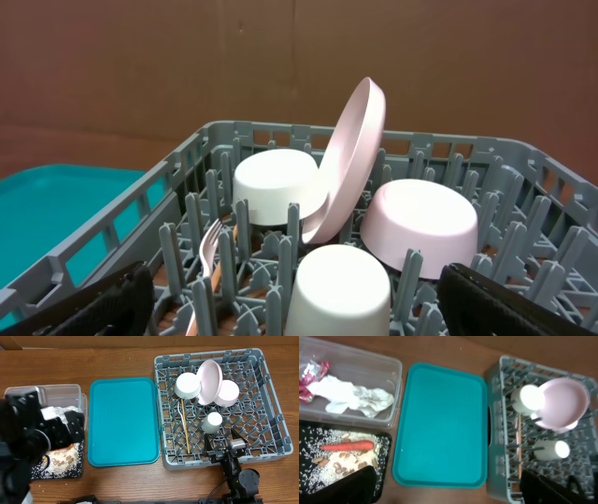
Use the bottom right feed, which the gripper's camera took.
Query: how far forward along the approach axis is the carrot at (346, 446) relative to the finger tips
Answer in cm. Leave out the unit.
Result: 27.0
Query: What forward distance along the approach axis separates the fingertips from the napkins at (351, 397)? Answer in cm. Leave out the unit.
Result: 34.4
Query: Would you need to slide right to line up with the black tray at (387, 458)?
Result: no
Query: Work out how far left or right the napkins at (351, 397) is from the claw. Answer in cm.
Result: 28.1 left
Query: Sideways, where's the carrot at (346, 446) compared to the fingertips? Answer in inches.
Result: 11.2 left
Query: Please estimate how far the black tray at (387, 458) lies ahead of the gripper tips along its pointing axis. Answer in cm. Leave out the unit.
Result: 27.9
